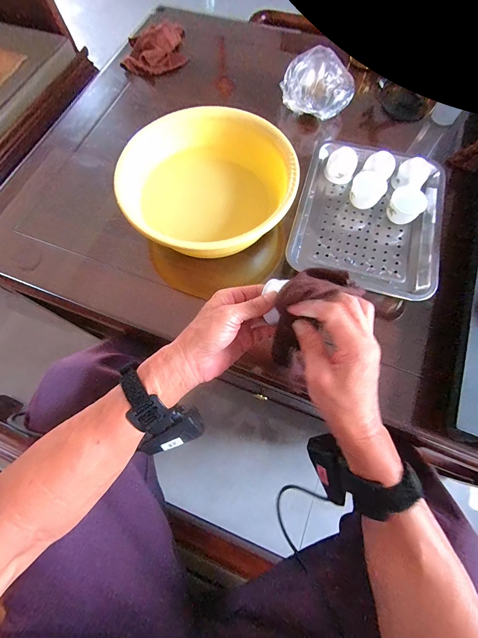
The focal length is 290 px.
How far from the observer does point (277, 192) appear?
52.5cm

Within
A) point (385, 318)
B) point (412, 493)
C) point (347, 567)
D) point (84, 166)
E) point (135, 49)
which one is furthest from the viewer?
point (135, 49)

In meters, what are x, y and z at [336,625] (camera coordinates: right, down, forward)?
(0.109, 0.344, 0.322)

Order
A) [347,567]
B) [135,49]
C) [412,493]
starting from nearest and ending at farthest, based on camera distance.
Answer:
[412,493] → [347,567] → [135,49]

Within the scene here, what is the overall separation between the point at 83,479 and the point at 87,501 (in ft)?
0.101

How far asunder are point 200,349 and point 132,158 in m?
0.388

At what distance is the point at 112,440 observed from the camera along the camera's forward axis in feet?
0.959

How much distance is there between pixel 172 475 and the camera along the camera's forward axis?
2.858ft

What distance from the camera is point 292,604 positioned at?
0.348 metres

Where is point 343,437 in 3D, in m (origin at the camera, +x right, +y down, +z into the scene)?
(0.100, 0.114, 0.275)

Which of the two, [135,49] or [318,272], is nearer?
[318,272]

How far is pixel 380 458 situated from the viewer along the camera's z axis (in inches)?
10.11

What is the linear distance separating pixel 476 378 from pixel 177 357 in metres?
0.399

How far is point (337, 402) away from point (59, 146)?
71.2 cm

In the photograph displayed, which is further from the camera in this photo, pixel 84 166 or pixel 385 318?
pixel 84 166

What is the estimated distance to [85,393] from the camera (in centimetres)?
36.8

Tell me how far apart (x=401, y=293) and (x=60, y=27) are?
1295 mm

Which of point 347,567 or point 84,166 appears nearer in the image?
point 347,567

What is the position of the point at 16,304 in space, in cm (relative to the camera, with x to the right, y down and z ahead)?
(-102.2, -6.4, 131.8)

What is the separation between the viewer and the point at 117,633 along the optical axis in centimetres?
33.2

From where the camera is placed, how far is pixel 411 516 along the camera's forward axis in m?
0.250

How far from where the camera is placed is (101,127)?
63.4 cm

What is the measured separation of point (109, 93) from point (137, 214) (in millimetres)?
423
